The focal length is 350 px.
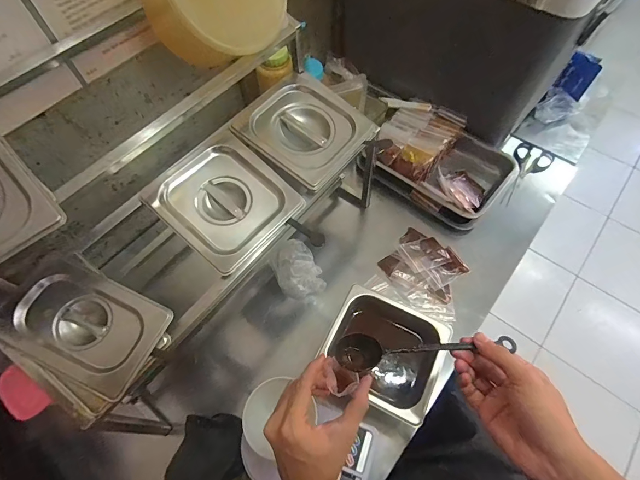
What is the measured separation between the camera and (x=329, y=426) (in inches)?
14.21

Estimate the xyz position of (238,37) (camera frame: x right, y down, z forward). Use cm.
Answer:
(-10.9, -27.0, 46.9)

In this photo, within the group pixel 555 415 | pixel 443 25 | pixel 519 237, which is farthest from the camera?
pixel 519 237

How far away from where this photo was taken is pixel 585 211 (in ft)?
5.44

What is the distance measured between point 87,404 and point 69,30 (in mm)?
476

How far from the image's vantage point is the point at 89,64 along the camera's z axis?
51.2 cm

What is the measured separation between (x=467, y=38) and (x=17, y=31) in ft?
2.51

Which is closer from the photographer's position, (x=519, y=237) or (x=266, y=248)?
(x=266, y=248)

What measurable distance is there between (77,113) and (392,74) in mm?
680

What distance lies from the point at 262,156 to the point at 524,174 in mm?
626

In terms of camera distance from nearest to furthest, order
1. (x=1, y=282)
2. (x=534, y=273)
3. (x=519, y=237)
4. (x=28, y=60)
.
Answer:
(x=28, y=60), (x=1, y=282), (x=519, y=237), (x=534, y=273)

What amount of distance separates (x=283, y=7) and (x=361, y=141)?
0.22 metres

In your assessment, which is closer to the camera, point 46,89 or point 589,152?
point 46,89

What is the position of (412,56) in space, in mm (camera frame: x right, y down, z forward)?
(215, -429, 819)

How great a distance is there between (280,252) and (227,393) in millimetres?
374

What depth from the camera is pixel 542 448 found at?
32.0cm

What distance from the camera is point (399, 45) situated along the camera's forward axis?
820 millimetres

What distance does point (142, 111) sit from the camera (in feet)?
2.00

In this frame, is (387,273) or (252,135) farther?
(387,273)

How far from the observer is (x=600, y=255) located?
1.61 m

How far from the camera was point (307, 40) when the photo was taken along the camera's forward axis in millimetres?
851

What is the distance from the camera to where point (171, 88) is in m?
0.63

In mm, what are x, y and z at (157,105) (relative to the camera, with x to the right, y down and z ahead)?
(-290, -240, 626)
